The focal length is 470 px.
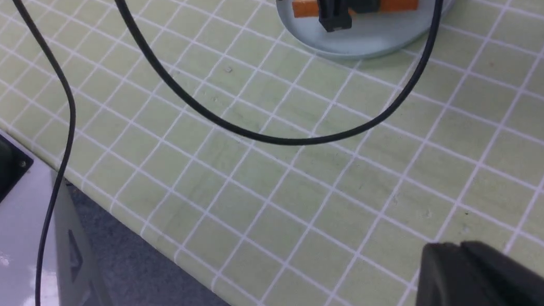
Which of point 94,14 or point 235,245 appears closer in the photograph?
point 235,245

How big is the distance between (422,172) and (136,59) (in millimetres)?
358

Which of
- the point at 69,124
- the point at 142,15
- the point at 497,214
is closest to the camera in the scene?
the point at 497,214

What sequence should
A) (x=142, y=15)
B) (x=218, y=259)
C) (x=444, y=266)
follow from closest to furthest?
(x=444, y=266)
(x=218, y=259)
(x=142, y=15)

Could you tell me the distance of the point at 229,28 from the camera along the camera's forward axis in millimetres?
550

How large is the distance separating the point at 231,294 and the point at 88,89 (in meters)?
0.317

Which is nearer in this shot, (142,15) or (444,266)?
(444,266)

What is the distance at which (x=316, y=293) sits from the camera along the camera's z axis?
0.392 m

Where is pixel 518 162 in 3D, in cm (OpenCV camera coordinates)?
(20.3, 0.8, 39.4)

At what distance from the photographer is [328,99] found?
0.471 m

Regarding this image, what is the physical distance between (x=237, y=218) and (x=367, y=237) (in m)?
0.121

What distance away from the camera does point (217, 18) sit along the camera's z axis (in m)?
0.562

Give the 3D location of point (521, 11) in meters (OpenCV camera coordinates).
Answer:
(0.236, -0.133, 0.454)

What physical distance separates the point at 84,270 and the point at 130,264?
2.694 ft

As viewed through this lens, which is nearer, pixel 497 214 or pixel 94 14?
pixel 497 214

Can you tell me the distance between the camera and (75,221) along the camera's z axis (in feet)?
1.837

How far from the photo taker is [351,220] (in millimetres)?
411

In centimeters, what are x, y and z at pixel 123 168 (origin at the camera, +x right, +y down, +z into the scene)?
(-16.0, 1.7, 50.5)

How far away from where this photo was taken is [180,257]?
442mm

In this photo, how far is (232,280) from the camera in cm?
41.7

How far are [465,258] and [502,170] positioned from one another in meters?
0.331

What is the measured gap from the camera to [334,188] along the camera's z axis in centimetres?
42.8

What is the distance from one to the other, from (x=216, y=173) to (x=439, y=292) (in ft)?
1.271
